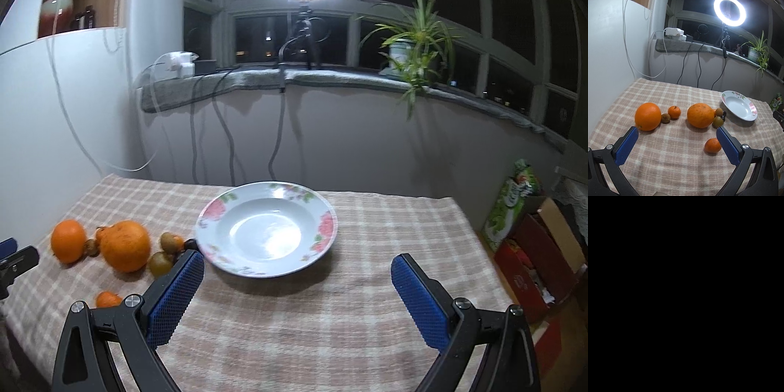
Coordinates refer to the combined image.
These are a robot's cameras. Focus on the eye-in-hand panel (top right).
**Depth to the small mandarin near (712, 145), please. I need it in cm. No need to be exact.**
~17 cm

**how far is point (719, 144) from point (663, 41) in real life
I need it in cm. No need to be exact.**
~55 cm

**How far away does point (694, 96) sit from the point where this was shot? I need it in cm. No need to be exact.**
~37 cm

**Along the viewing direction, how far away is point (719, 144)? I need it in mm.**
~175 mm

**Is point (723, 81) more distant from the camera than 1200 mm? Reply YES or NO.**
NO

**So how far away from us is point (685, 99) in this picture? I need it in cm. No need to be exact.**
~34 cm

